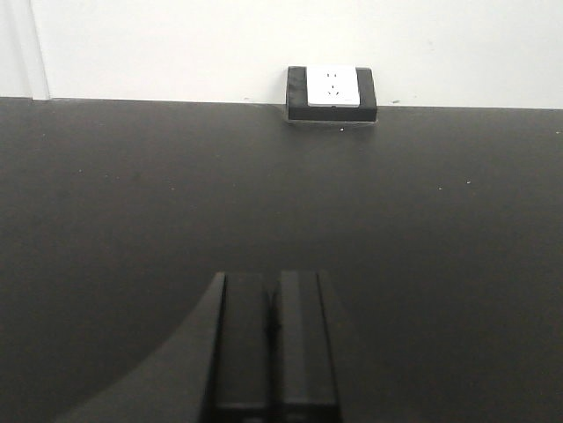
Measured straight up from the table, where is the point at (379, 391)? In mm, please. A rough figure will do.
roughly 178 millimeters
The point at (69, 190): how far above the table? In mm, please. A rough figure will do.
roughly 0 millimeters
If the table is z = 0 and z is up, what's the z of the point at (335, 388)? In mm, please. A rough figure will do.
roughly 178 millimeters
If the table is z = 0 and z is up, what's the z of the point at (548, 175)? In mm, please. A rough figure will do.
roughly 0 millimeters
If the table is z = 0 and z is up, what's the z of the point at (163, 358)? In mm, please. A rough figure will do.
roughly 176 millimeters
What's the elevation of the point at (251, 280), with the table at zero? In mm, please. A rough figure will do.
roughly 170 millimeters
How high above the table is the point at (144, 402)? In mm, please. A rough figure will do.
roughly 181 millimeters
